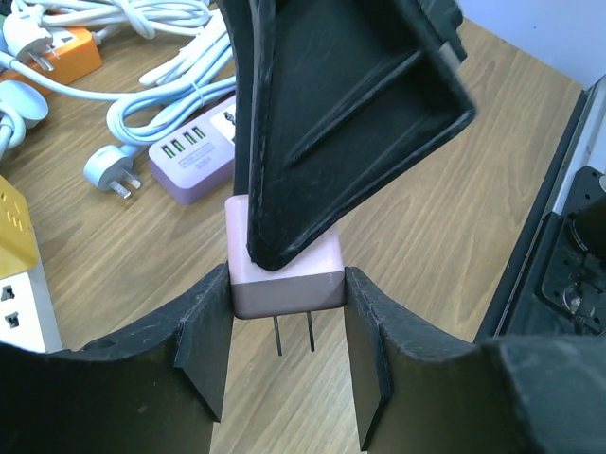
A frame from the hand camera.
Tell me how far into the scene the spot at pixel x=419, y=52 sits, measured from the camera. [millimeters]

98 millimeters

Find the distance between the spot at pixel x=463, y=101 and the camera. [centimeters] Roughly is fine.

10 centimeters

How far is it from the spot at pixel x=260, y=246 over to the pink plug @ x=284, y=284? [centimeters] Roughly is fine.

2 centimeters

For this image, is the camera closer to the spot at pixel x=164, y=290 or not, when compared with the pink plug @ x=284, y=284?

Nope

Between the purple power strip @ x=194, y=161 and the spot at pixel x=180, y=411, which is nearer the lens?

The spot at pixel x=180, y=411

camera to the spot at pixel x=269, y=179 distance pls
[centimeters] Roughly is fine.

11 centimeters

